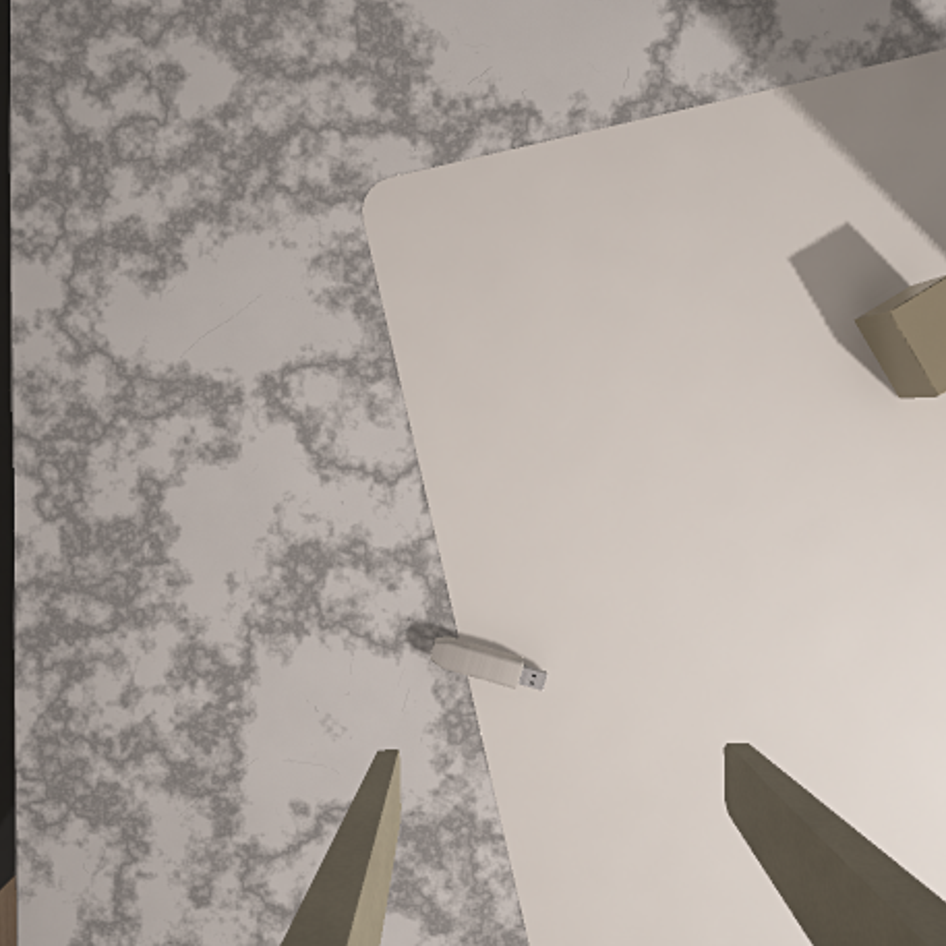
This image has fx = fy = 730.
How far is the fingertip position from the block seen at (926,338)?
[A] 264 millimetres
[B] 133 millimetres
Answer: A
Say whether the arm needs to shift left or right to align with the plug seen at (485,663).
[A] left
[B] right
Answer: A
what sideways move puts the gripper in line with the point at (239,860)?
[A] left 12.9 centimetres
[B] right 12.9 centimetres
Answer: A
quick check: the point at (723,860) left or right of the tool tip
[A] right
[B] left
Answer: A
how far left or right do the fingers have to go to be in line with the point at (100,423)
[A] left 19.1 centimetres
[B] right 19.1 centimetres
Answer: A
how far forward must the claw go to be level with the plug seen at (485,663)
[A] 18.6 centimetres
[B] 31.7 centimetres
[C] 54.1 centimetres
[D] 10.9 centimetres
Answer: A
